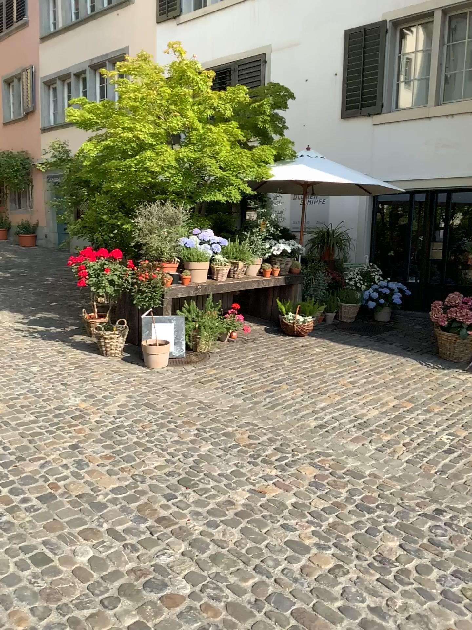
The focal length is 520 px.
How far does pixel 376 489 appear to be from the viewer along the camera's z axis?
9.91 feet

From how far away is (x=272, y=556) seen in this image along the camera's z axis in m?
2.35

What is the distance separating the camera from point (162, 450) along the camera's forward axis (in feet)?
10.9

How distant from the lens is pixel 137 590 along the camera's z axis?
82.0 inches

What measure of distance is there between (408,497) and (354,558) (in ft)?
2.44

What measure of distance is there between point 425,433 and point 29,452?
2.80m

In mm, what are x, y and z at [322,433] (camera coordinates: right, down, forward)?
(620, 874, 3818)

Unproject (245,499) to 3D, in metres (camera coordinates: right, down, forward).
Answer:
(0.05, 1.00, 2.81)

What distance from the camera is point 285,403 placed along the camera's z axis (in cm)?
442

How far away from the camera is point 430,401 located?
4750mm

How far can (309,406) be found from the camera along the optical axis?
4.39 meters

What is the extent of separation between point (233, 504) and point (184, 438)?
34.4 inches

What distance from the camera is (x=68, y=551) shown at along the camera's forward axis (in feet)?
7.52

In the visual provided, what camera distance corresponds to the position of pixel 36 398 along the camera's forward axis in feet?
13.4

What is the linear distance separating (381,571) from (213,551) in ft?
2.43

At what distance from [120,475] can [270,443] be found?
3.53 feet

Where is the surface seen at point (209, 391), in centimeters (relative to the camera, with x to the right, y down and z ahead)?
(-25, 68, 458)
